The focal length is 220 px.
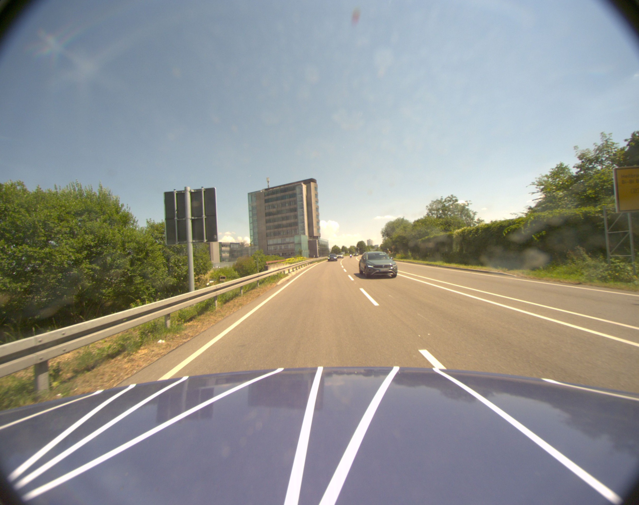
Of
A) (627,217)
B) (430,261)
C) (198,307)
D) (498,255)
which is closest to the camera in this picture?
(198,307)

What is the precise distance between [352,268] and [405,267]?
17.3 ft

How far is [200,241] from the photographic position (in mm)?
9650

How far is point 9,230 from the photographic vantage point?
8466 mm

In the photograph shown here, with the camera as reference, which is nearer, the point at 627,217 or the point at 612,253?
the point at 627,217

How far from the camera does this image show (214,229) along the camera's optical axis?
8139 mm

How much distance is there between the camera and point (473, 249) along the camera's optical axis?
19.0m

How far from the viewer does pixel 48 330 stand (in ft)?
41.5

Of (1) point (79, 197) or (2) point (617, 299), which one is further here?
(1) point (79, 197)

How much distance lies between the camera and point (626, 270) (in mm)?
9016

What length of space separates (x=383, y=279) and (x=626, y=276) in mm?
9154

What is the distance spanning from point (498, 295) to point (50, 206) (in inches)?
731

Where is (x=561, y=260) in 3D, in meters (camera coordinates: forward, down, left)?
(12.22, 0.28, -13.11)

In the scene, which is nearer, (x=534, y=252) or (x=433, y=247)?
(x=534, y=252)

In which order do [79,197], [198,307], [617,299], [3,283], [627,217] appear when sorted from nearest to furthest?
[198,307] < [617,299] < [3,283] < [627,217] < [79,197]

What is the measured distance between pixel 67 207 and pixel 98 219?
5.12ft

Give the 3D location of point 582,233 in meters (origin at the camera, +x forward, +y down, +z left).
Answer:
(11.76, -1.11, -13.71)

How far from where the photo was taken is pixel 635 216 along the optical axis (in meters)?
10.0

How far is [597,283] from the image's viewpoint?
29.8 ft

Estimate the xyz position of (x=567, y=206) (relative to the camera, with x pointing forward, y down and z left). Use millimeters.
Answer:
(14607, -3152, -16037)

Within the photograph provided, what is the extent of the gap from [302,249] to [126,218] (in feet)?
192

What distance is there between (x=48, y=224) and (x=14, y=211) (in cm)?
89

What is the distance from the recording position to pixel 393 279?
13.3 m
